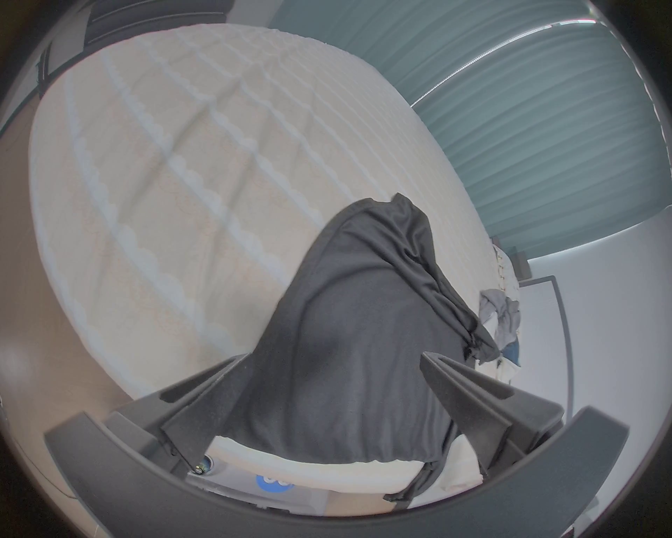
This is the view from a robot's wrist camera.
(1) Quick one: the surface at (408, 164) nearer the lens than the surface at (313, 406)? Return a boolean.
Solution: False
(2) Estimate how far from the lens the surface at (263, 328) is.
Solution: 5.5 inches
(3) how far away is the surface at (302, 217) from the camera in this shot
Solution: 7.5 inches
(4) Looking at this photo, is the surface at (422, 307) or the surface at (362, 118) farther from where the picture was taken?
Solution: The surface at (362, 118)
